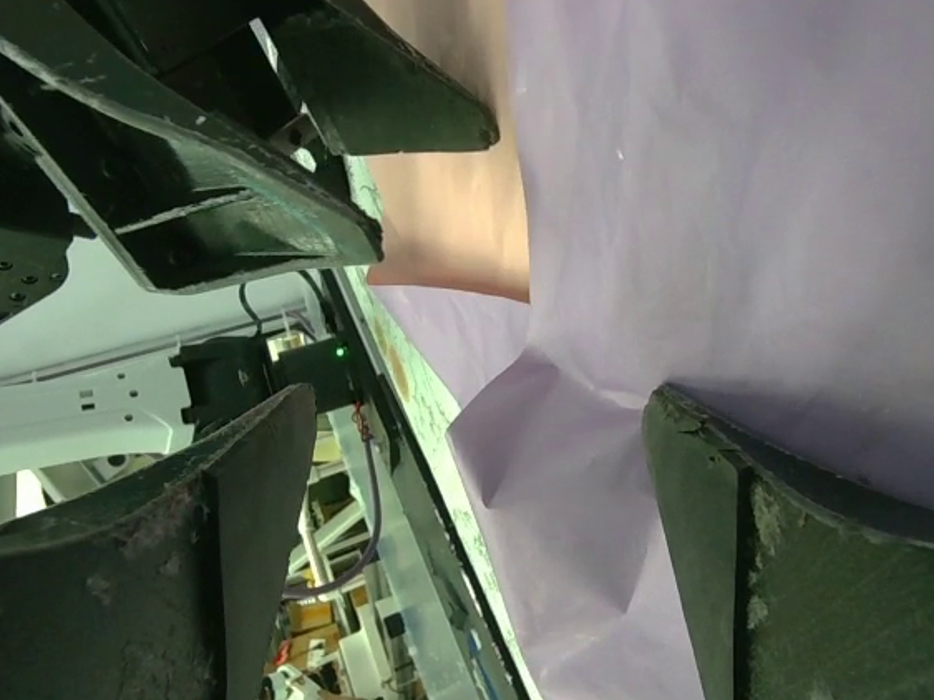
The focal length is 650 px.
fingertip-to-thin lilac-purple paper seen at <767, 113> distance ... 8 cm
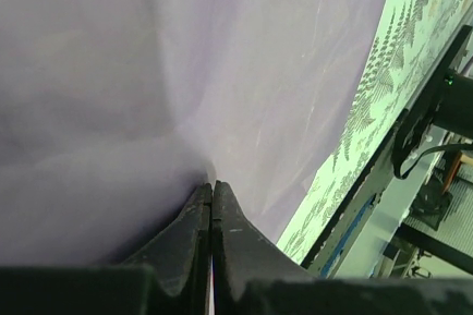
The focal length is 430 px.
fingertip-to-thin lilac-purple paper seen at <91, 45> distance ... 8 cm
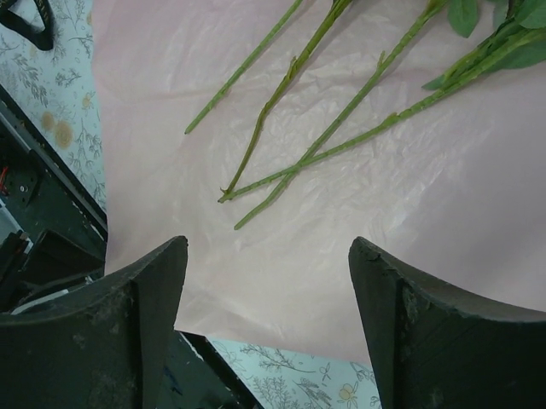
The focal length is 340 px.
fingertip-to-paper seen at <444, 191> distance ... 19 cm
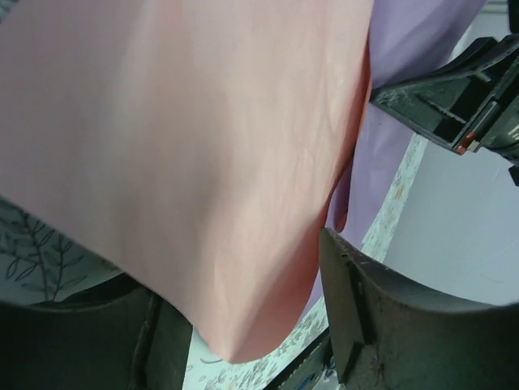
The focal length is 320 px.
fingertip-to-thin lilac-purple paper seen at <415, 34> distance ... 24 cm
